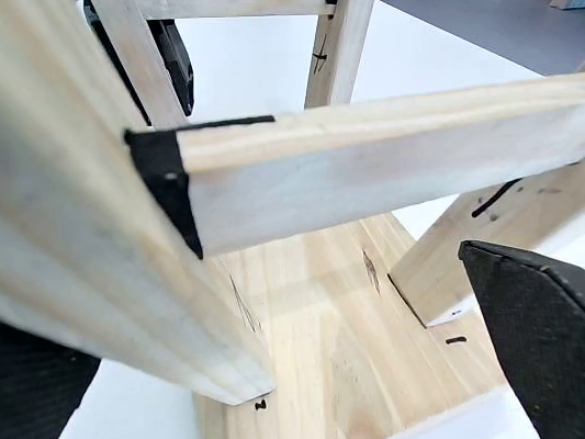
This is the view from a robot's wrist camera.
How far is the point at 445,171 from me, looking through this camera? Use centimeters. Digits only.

8.4

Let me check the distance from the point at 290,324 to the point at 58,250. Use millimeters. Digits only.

156

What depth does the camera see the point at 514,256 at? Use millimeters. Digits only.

77

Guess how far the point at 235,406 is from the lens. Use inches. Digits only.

6.0

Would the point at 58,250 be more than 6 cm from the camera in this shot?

No

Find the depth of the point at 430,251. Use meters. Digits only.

0.173

